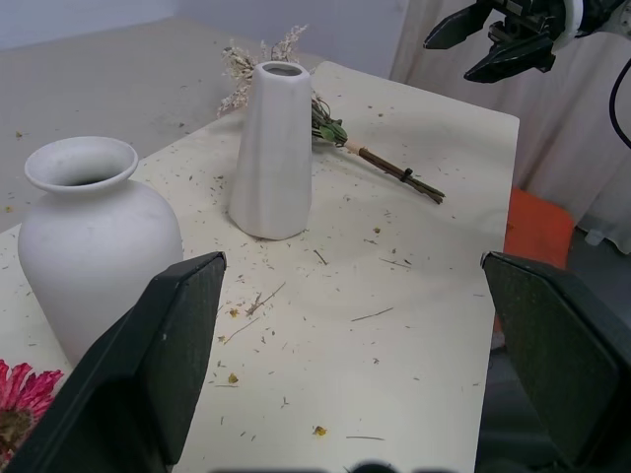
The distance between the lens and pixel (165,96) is 56 cm.
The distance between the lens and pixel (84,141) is 18 cm.
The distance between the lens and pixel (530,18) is 34 cm.
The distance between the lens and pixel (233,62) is 47 cm.
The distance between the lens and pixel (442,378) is 27 cm.
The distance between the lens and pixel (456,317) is 31 cm.
